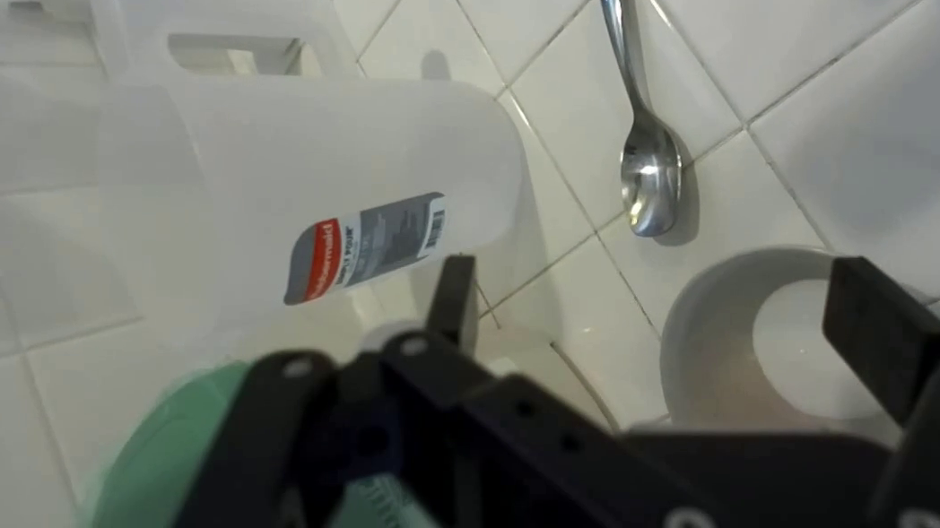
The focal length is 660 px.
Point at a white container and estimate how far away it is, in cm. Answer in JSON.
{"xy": [296, 184], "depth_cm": 30.0}
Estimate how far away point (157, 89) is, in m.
0.29
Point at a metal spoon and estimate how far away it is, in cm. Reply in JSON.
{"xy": [650, 157], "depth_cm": 34.5}
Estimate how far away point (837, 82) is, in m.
0.30
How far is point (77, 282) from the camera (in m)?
0.43
